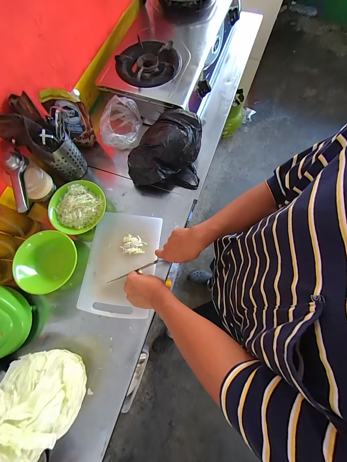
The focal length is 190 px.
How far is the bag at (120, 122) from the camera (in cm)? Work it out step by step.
Edge pixels: (120, 96), (120, 150)
Actual size ≈ 18.1 cm
Apparent size = 150 - 96 = 54 px
Distance from the camera = focal length · actual size / apparent size = 190 · 18.1 / 54 = 63.7 cm
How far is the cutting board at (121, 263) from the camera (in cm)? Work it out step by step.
Edge pixels: (126, 213), (111, 317)
Actual size ≈ 32.1 cm
Apparent size = √((126 - 111)² + (317 - 213)²) = 105 px
Distance from the camera = focal length · actual size / apparent size = 190 · 32.1 / 105 = 58.1 cm
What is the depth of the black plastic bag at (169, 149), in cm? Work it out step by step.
Edge pixels: (166, 109), (165, 184)
Actual size ≈ 24.6 cm
Apparent size = √((166 - 165)² + (184 - 109)²) = 75 px
Distance from the camera = focal length · actual size / apparent size = 190 · 24.6 / 75 = 62.3 cm
